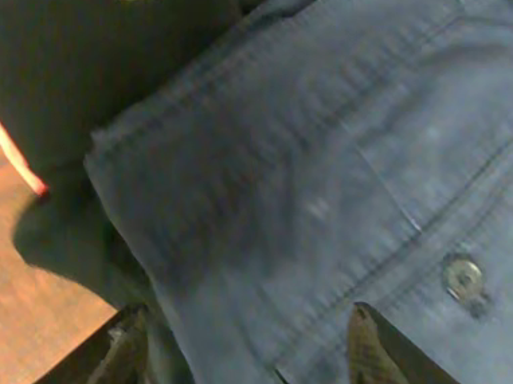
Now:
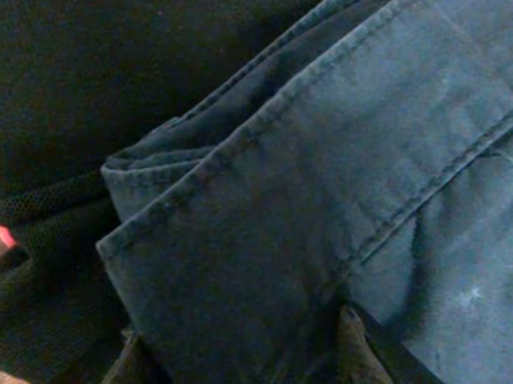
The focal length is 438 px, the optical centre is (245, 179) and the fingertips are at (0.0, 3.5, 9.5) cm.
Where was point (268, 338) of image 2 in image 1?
[183, 222]
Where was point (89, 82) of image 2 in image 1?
[88, 88]
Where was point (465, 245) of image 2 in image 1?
[316, 176]
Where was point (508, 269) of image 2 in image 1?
[343, 192]
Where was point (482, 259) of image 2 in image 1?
[328, 186]
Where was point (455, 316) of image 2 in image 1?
[313, 221]
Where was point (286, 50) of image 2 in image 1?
[206, 60]
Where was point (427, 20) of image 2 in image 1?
[295, 40]
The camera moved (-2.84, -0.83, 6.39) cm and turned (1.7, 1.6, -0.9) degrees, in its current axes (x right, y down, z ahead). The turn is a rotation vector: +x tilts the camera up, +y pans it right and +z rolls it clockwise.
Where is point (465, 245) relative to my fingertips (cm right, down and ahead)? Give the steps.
In image 1: (316, 176)
Lens distortion: small
Corrected for the turn = (316, 176) rotated by (-1.7, -1.6, 0.9) degrees = (303, 190)
Shift in x = 303 - 465 = -162 px
Pixels from centre = 303 - 245 = 58 px
Depth = (focal length × move right - pixels from centre × move ahead) / shift = (438 × (-2.84) - 58 × 6.39) / (-162) = (-1243.92 - 370.62) / (-162) = -1614.54 / (-162) = 10.0 cm
Right of the camera = (x - centre x) × depth / focal length = (465 - 245) × 10.0 / 438 = 5.0 cm
Down from the camera = (y - centre y) × depth / focal length = (245 - 179) × 10.0 / 438 = 1.5 cm
From the fingertips = (right, down, depth) - fingertips = (5.0, 1.5, 10.0) - (0.0, 3.5, 9.5) = (5.0, -2.0, 0.5) cm
Would the fingertips close on that exact spot? no
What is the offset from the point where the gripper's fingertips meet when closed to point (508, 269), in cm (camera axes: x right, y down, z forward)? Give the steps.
In image 1: (343, 192)
Lens distortion: small
Corrected for the turn = (343, 192) rotated by (-1.7, -1.6, 0.9) degrees = (330, 206)
Shift in x = 330 - 508 = -178 px
Pixels from centre = 330 - 245 = 85 px
Depth = (focal length × move right - pixels from centre × move ahead) / shift = (438 × (-2.84) - 85 × 6.39) / (-178) = (-1243.92 - 543.15) / (-178) = -1787.07 / (-178) = 10.0 cm
Right of the camera = (x - centre x) × depth / focal length = (508 - 245) × 10.0 / 438 = 6.0 cm
Down from the camera = (y - centre y) × depth / focal length = (269 - 179) × 10.0 / 438 = 2.1 cm
From the fingertips = (right, down, depth) - fingertips = (6.0, 2.1, 10.0) - (0.0, 3.5, 9.5) = (6.0, -1.4, 0.5) cm
Would the fingertips close on that exact spot? no
